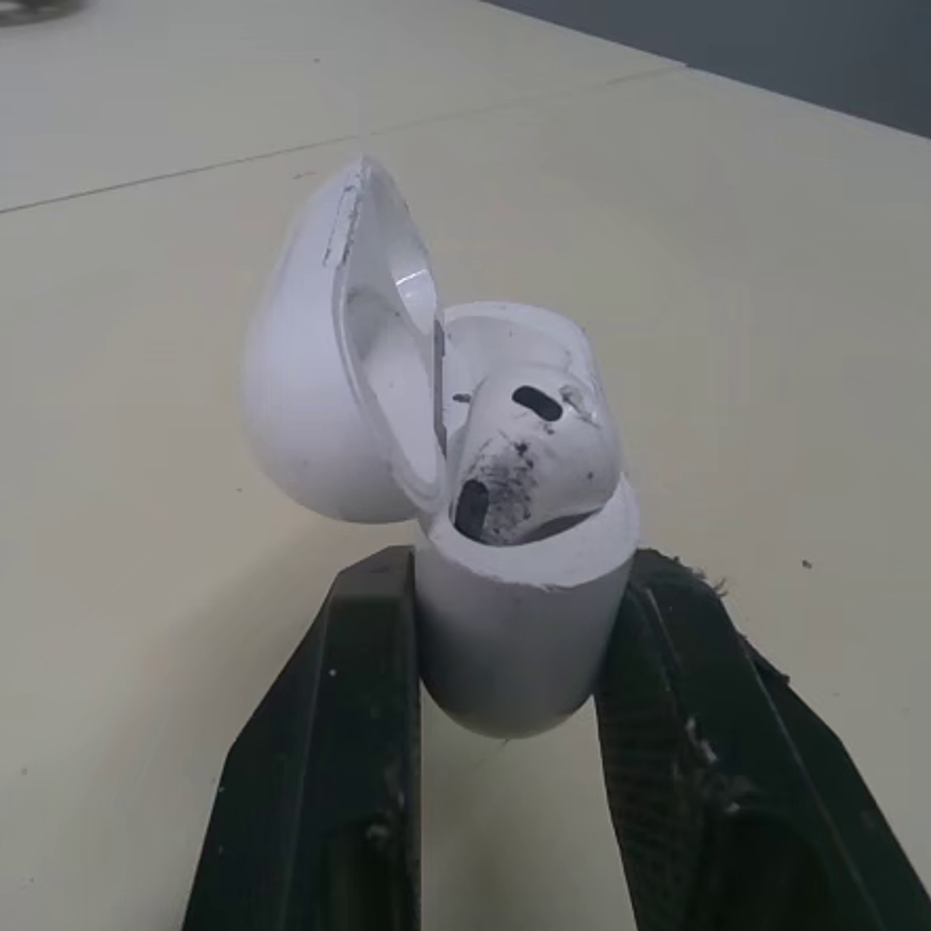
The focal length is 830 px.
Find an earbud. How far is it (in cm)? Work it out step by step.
Location: (538, 464)
Edges: (459, 452), (621, 460)
Span in the image = √((621 − 459)² + (460 − 452)²) = 162 px
Actual span ≈ 1.5 cm
Depth = focal length × actual span ÷ span in the image = 830 × 1.5 ÷ 162 = 7.7 cm
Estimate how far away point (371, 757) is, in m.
0.063
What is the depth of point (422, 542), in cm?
7.5
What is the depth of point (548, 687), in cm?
7.8
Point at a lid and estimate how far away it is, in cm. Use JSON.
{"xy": [342, 380], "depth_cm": 6.6}
